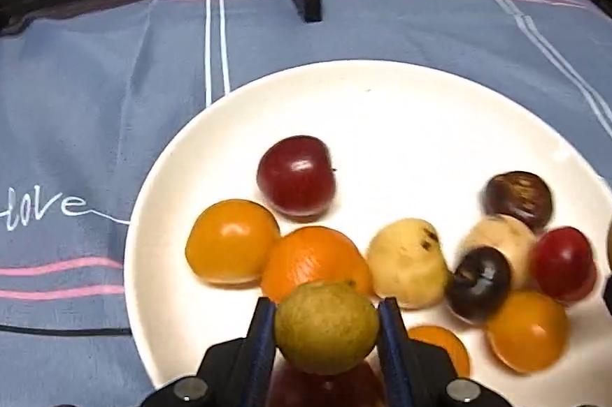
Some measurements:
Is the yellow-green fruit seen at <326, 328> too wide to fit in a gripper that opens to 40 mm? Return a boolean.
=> false
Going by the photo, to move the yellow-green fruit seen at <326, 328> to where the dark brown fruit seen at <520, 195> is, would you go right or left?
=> right
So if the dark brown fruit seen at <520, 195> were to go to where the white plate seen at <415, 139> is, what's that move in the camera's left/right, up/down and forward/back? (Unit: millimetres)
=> left 49 mm / up 35 mm / forward 46 mm
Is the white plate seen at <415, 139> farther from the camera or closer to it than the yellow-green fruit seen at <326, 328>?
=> farther
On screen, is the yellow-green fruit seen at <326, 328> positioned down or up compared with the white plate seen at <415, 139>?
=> down
